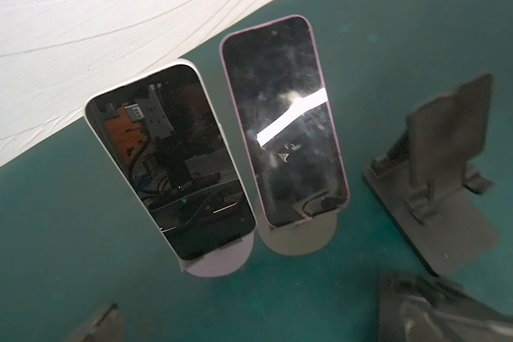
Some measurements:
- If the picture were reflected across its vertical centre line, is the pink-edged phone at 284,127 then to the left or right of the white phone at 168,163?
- left
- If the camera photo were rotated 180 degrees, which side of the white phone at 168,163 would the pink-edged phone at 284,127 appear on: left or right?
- left
